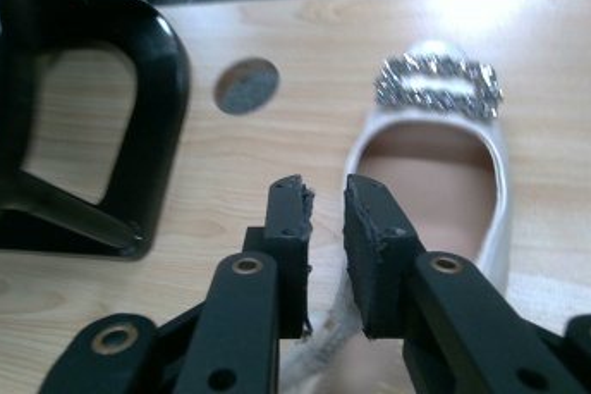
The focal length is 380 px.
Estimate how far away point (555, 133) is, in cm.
19.6
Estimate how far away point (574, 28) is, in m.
0.22
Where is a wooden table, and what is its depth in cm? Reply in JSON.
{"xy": [584, 110], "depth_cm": 19.7}
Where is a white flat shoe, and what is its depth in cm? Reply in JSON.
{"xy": [433, 176], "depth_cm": 20.2}
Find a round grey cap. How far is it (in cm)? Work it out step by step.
Location: (246, 85)
Opposite edges: (222, 110), (269, 63)
Apparent size = sqrt((269 - 222)^2 + (110 - 63)^2) = 66 px
Actual size ≈ 4.9 cm
Distance from the camera = focal length * actual size / apparent size = 380 * 4.9 / 66 = 28.2 cm
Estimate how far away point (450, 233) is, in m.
0.19
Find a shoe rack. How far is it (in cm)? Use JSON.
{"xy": [158, 114], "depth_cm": 25.9}
